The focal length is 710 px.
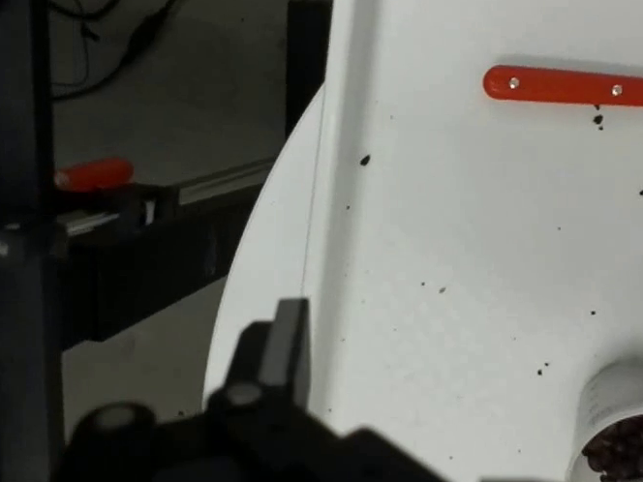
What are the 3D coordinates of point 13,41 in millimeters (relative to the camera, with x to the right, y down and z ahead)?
(-158, -103, 378)

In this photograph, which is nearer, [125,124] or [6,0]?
[6,0]

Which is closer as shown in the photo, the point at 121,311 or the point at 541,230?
the point at 541,230

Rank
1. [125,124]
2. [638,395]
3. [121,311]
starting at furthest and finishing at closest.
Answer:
[125,124] → [121,311] → [638,395]

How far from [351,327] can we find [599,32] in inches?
8.51

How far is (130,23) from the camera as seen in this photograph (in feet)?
4.144

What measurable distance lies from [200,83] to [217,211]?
1.790 feet

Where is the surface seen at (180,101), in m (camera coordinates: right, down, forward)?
(-0.245, -0.245, 1.267)

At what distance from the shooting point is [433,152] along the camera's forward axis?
39.5 cm

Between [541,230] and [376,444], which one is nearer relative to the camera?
[376,444]

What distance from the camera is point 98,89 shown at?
1303 mm

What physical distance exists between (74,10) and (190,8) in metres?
0.218

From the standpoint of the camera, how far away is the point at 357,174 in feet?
1.348

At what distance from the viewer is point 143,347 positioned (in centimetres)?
140.6

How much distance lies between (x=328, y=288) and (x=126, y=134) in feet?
3.214

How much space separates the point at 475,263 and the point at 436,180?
53 mm

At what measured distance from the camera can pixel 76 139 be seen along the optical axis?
4.406 feet

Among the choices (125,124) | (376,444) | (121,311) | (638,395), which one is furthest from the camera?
(125,124)

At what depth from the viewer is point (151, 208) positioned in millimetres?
437

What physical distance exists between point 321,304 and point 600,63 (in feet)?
0.672

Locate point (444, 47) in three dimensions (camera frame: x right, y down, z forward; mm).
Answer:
(67, -105, 382)

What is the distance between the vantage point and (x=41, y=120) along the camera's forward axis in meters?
0.387

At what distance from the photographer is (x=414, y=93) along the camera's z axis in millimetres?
392
